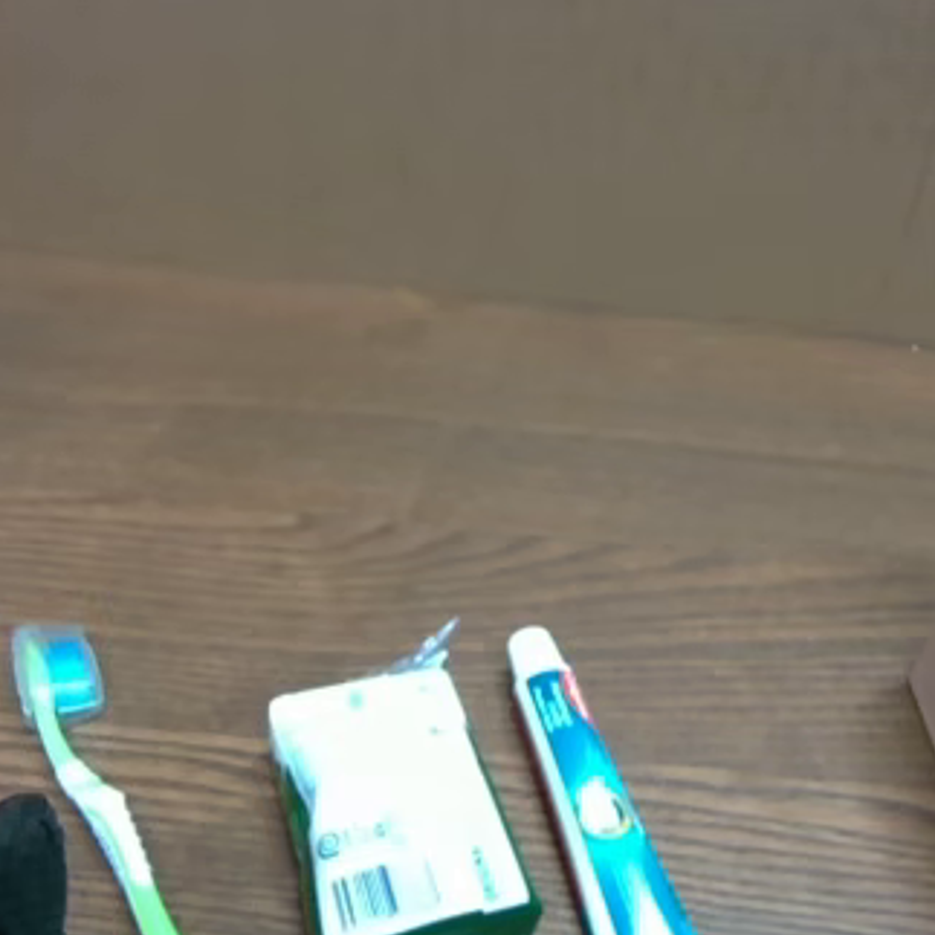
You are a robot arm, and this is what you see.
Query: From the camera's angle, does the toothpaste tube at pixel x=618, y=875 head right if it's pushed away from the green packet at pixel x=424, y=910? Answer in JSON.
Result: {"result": "yes"}
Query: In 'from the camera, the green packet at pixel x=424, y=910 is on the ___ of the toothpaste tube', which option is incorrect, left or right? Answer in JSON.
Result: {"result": "right"}
